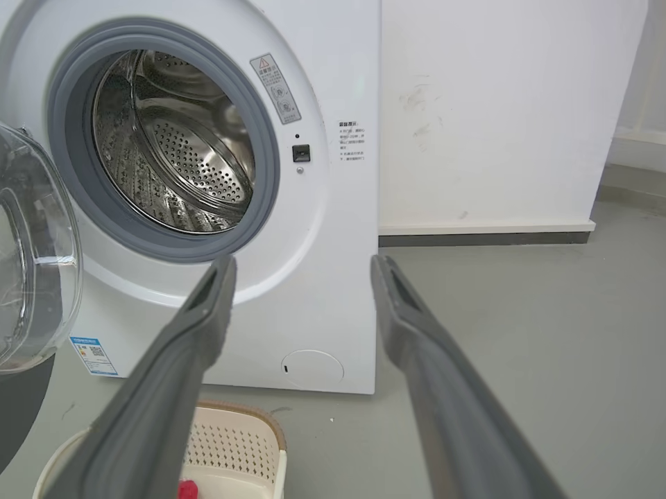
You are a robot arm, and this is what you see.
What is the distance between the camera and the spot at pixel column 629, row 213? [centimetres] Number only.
128.2

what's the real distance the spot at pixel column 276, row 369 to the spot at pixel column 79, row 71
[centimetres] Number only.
55.7

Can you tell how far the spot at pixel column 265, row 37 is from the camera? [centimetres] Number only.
37.5

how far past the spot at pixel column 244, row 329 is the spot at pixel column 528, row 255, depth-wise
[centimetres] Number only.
50.1

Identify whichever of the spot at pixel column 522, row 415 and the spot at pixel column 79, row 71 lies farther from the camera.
spot at pixel column 522, row 415

